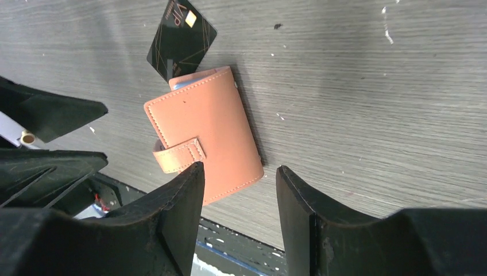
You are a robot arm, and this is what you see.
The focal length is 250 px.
Question: In image coordinates, must the black credit card move up or down to reach the salmon-tan leather-look folding card holder at x=197, y=115?
Answer: down

Question: How should the gripper move sideways to get away from the black credit card: to the left or to the right?
Answer: right

Question: Tell me: which way should the gripper move sideways to avoid the salmon-tan leather-look folding card holder at x=197, y=115, left or right?
Answer: right

Question: Moving the gripper 60 mm ahead, are its fingertips carried past the black credit card? Return a boolean.
Answer: false

